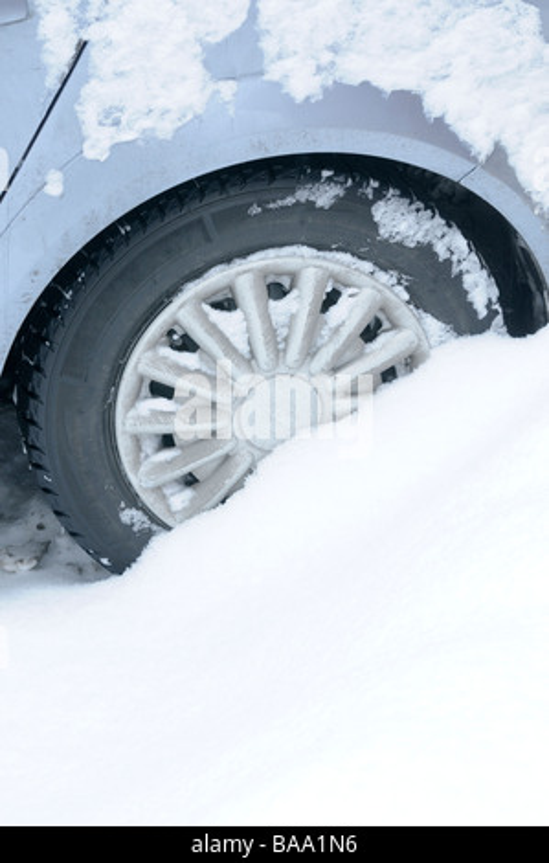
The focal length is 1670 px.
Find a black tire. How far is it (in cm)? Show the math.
Location: (144, 289)
Opposite edges: (26, 443), (357, 171)
Apparent size = sqrt((357 - 26)^2 + (443 - 171)^2) = 428 px
Real size ≈ 53.1 cm
Distance from the camera = focal length * real size / apparent size = 1670 * 53.1 / 428 = 207.2 cm
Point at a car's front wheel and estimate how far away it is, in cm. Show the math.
Location: (228, 336)
Opposite edges: (33, 458), (437, 215)
Apparent size = sqrt((437 - 33)^2 + (458 - 215)^2) = 471 px
Real size ≈ 59.2 cm
Distance from the camera = focal length * real size / apparent size = 1670 * 59.2 / 471 = 209.9 cm
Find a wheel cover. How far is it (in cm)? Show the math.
Location: (252, 369)
Opposite edges: (123, 461), (384, 285)
Apparent size = sqrt((384 - 123)^2 + (461 - 285)^2) = 315 px
Real size ≈ 39.8 cm
Distance from the camera = focal length * real size / apparent size = 1670 * 39.8 / 315 = 211.0 cm
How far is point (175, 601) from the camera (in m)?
2.06
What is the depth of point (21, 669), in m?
1.97
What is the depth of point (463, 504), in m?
1.89
